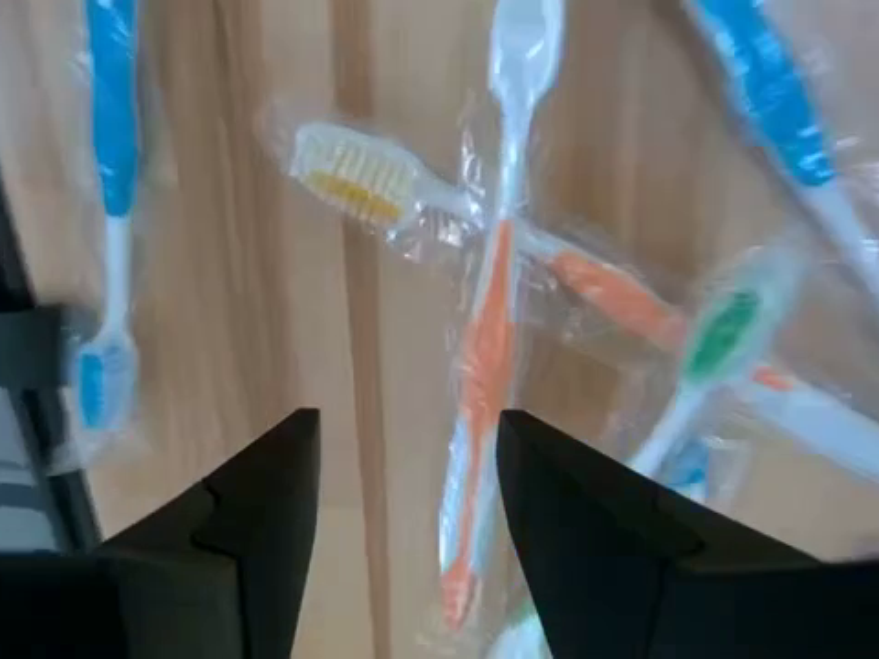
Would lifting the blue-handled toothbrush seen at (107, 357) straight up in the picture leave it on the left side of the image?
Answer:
yes
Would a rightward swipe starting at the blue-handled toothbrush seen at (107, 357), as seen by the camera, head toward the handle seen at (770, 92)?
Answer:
yes
